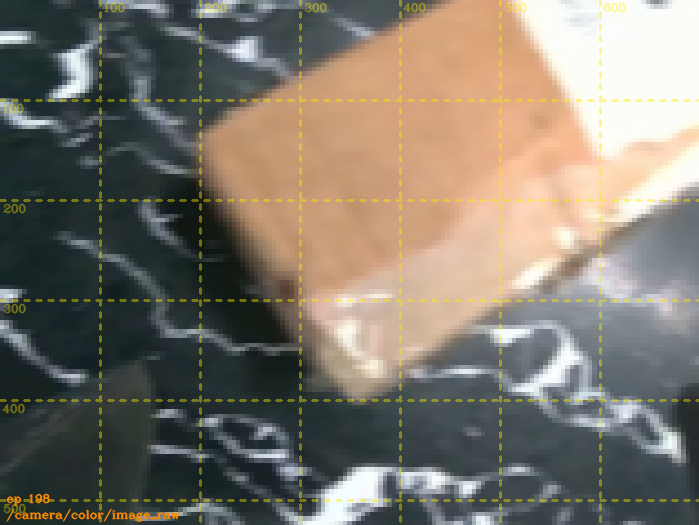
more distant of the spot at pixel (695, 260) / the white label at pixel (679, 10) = the spot at pixel (695, 260)
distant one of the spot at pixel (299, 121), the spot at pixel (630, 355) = the spot at pixel (630, 355)
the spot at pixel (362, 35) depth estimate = 286mm
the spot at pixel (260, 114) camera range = 208mm
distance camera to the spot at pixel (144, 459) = 148mm
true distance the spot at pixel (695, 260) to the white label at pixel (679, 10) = 109mm
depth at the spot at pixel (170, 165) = 277mm
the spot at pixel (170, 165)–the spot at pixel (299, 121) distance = 80mm
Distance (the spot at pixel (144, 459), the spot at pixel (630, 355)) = 198mm
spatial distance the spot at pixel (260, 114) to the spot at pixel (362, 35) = 90mm
